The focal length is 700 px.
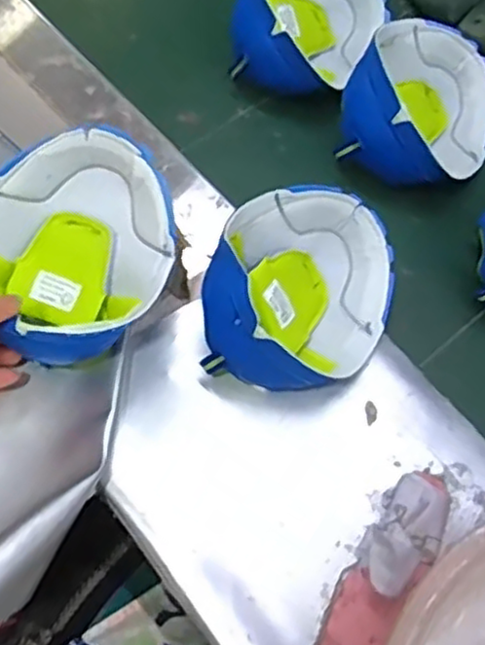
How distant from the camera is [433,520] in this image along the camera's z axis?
49.9cm

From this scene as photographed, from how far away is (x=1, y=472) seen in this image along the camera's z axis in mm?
521

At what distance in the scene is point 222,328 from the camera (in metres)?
0.512

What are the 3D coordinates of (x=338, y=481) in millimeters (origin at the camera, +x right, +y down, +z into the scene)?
(73, 120, 530)

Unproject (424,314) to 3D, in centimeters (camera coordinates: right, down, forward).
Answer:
(16.2, -0.7, 61.9)

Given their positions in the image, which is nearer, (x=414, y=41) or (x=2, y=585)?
(x=2, y=585)

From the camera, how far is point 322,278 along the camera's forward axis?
585 mm

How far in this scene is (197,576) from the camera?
0.496m

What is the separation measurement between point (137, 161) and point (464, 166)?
0.322 m

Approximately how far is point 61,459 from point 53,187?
0.210 meters

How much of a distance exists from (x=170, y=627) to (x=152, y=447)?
0.136m

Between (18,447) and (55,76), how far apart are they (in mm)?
382

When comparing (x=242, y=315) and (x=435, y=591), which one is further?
(x=242, y=315)

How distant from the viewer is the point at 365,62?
623 millimetres

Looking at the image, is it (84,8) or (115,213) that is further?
(84,8)

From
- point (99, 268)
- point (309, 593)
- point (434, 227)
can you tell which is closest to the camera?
point (309, 593)

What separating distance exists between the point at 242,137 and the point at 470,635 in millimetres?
484

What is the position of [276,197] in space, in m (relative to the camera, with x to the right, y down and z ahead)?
(0.026, -0.098, 0.546)

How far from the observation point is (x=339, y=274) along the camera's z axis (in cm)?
59.1

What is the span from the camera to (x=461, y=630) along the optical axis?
18.01 inches

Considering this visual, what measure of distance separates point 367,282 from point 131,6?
17.62 inches

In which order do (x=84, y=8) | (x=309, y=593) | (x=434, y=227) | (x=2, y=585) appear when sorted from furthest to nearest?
1. (x=84, y=8)
2. (x=434, y=227)
3. (x=309, y=593)
4. (x=2, y=585)

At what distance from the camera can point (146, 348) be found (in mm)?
572
